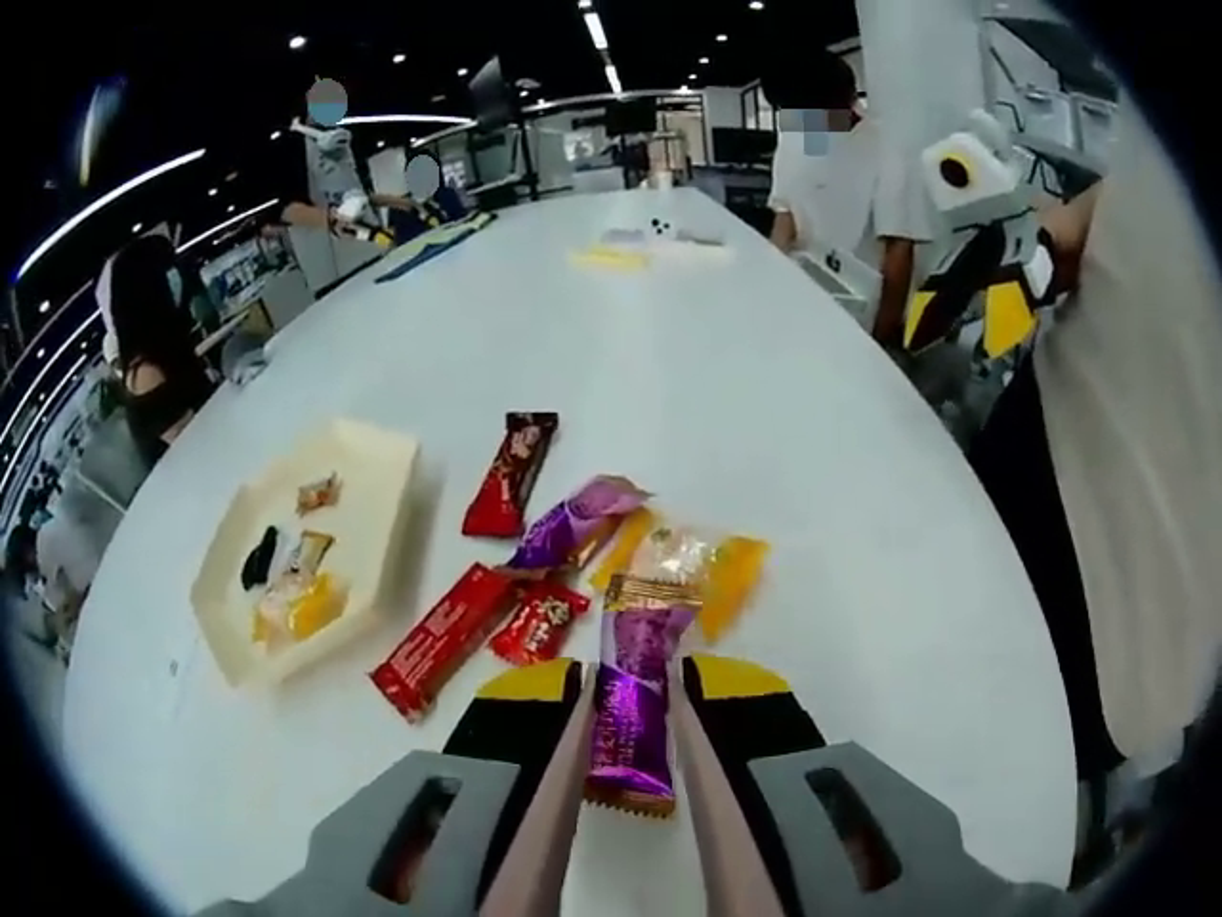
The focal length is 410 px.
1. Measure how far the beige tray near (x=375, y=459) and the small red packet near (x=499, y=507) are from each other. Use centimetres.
About 11.7 cm
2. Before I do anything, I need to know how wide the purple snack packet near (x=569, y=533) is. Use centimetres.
About 3.0 cm
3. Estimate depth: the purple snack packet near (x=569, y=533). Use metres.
About 0.189 m
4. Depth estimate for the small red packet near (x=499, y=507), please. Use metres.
About 0.215 m
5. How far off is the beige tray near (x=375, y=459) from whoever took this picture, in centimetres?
About 24.9 cm
